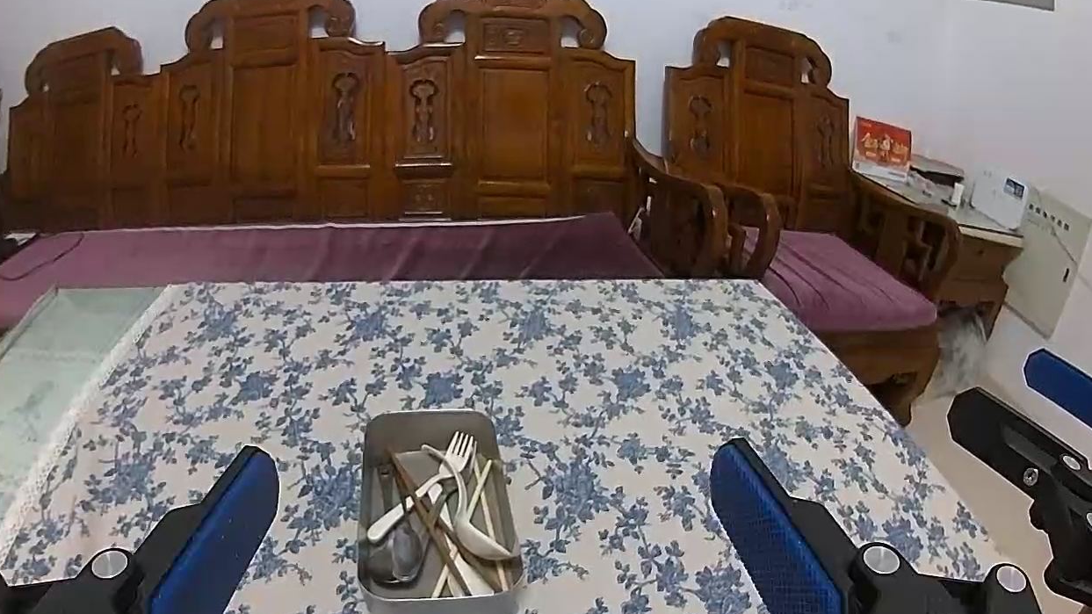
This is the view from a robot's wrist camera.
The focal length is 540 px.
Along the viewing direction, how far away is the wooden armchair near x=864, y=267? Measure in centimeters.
127.3
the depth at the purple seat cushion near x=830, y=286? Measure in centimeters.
111.8
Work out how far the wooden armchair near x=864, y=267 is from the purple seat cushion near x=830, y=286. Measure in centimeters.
29.5
